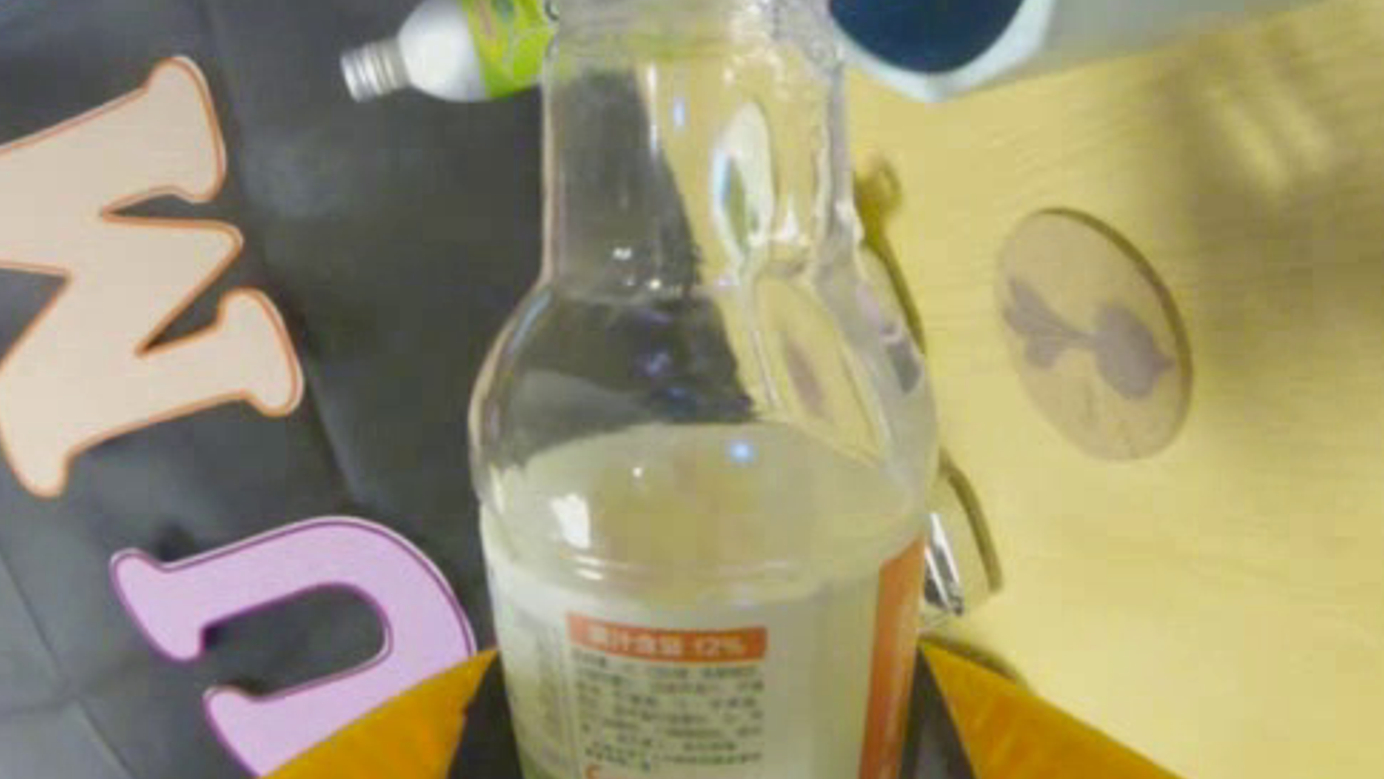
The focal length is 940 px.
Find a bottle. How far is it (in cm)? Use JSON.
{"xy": [703, 415], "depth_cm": 9.9}
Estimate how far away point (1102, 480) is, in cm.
28.5
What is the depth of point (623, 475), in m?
0.098
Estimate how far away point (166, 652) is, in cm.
67.5
